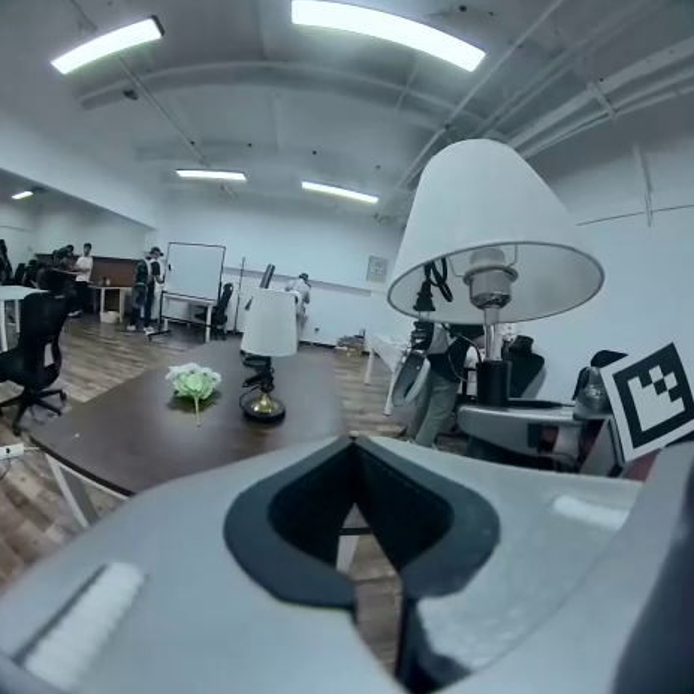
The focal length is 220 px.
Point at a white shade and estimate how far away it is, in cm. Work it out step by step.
Pixel: (272, 316)
Edges: (267, 354), (277, 291)
Apparent span = √((277 - 267)² + (354 - 291)²) = 64 px
Physical span ≈ 16.4 cm
Depth = focal length · physical span / apparent span = 220 · 16.4 / 64 = 56.4 cm
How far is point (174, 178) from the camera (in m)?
3.425
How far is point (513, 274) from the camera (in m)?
0.200
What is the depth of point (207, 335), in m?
3.612
